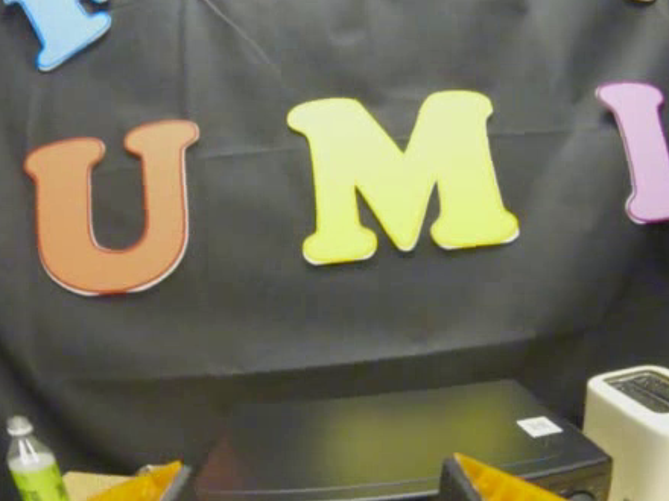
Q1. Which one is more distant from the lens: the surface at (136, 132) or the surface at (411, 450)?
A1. the surface at (136, 132)

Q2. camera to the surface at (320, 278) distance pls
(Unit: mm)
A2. 732 mm

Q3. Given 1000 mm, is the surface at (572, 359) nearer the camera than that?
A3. yes

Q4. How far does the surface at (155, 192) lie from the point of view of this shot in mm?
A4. 739 mm

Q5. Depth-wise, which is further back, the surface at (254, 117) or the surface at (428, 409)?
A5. the surface at (254, 117)

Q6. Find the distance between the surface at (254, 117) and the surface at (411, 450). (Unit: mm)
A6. 631 mm

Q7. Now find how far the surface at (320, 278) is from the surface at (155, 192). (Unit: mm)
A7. 305 mm

